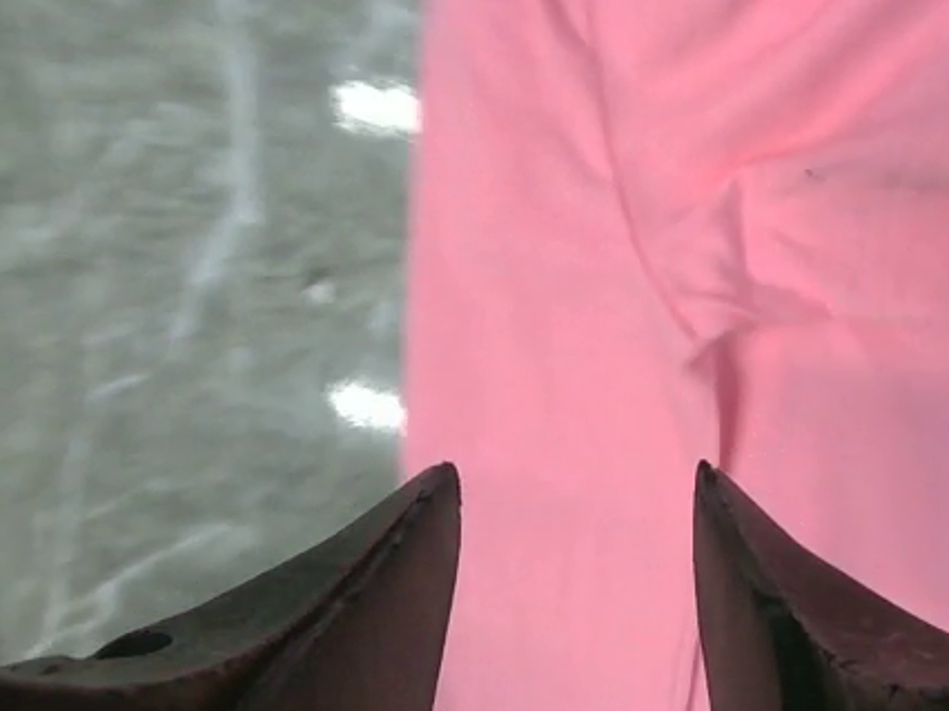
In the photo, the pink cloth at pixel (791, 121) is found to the right of the gripper.
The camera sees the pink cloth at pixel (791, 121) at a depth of 25.1 cm.
